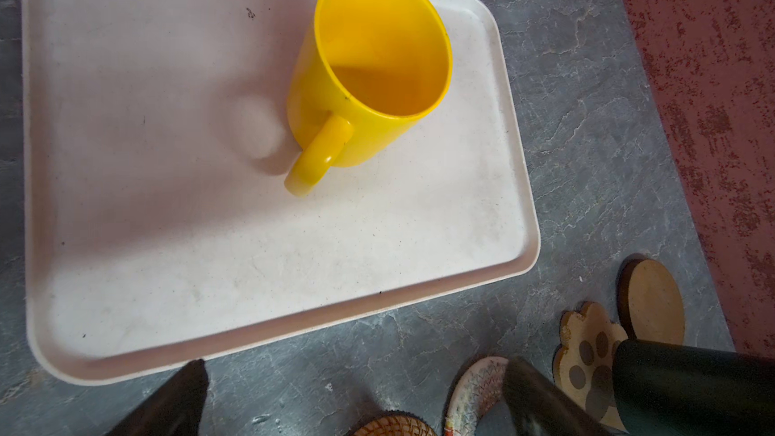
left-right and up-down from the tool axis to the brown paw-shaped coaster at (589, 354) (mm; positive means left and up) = -242, -180
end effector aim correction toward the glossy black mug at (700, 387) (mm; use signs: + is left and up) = -275, -142
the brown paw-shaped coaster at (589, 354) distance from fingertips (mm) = 335
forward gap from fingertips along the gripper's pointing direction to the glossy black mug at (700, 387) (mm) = 87
